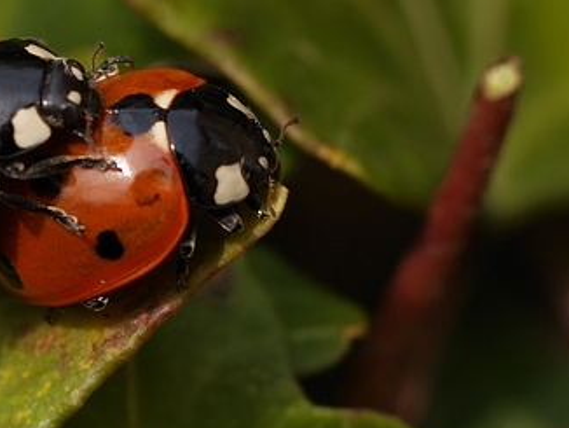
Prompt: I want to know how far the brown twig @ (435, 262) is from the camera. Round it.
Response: 0.06 m

